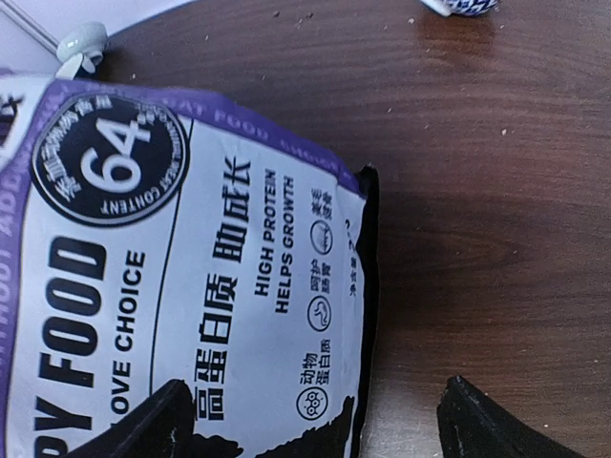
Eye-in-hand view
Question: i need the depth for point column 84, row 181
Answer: 100 mm.

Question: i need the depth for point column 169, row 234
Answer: 117 mm.

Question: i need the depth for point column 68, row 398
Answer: 82 mm.

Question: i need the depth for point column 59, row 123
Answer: 97 mm.

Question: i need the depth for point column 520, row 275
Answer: 208 mm.

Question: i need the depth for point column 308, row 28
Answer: 344 mm.

